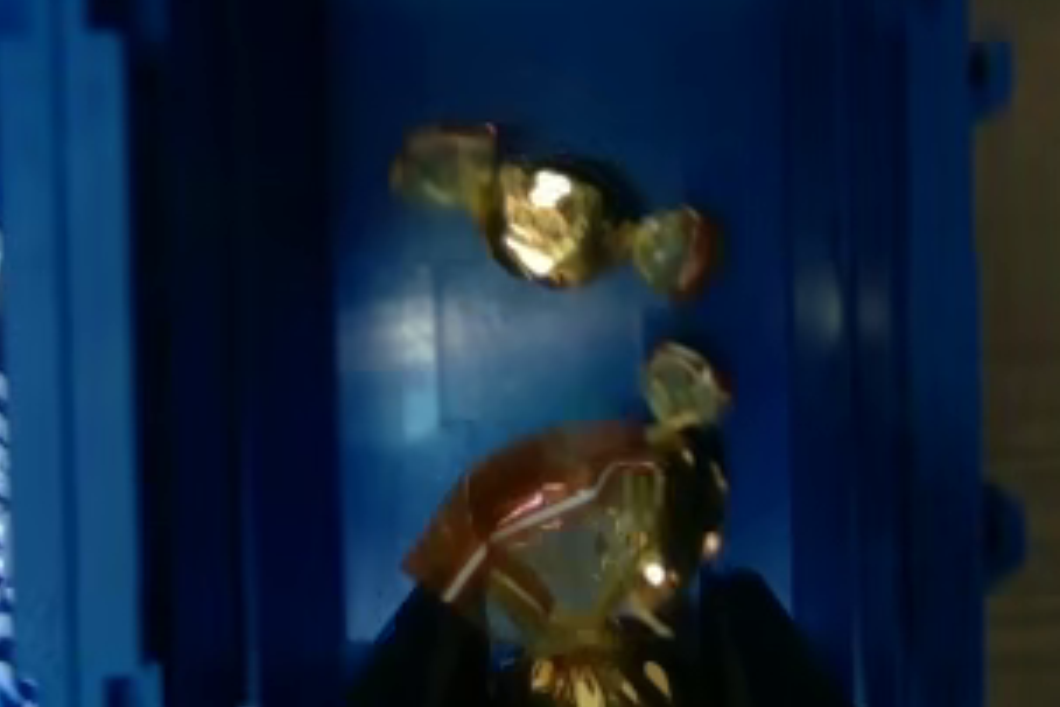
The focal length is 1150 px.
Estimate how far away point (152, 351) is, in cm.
13.4
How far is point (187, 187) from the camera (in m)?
0.149
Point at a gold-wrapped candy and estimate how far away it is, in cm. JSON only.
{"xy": [543, 208], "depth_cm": 19.9}
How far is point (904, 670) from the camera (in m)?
0.130
